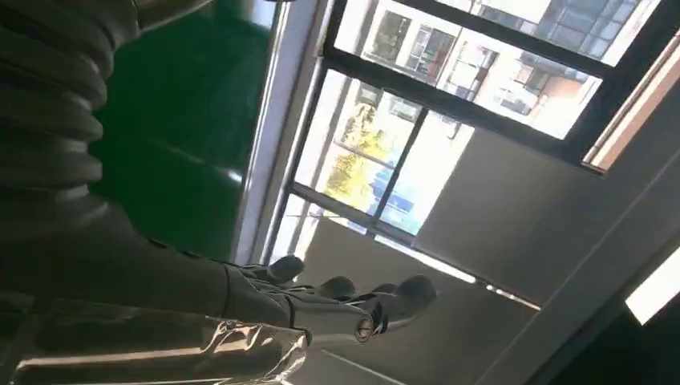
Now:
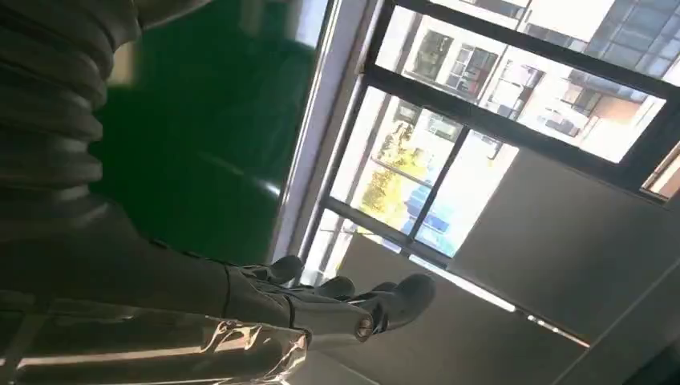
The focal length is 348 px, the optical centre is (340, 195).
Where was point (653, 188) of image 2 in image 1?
[593, 162]
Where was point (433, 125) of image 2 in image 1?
[394, 107]
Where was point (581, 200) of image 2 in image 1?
[533, 176]
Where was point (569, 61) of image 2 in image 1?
[519, 43]
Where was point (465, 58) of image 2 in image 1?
[423, 39]
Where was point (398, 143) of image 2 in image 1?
[361, 126]
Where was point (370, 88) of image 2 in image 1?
[330, 71]
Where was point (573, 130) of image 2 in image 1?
[525, 109]
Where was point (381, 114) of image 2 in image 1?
[342, 97]
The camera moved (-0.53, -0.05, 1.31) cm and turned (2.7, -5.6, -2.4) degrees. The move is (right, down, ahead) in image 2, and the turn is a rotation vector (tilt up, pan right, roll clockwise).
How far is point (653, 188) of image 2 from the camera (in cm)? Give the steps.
Match in image 1: (593, 162)
Lens distortion: small
Corrected for the turn = (593, 162) rotated by (-2.7, 5.6, 2.4) degrees = (649, 189)
Shift in x = 649 - 653 = -4 px, too small to triangulate
Depth: about 217.0 cm
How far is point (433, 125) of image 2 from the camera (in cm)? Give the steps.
Match in image 1: (394, 107)
Lens distortion: small
Corrected for the turn = (394, 107) rotated by (-2.7, 5.6, 2.4) degrees = (432, 126)
Shift in x = 432 - 433 = -1 px, too small to triangulate
Depth: about 276.5 cm
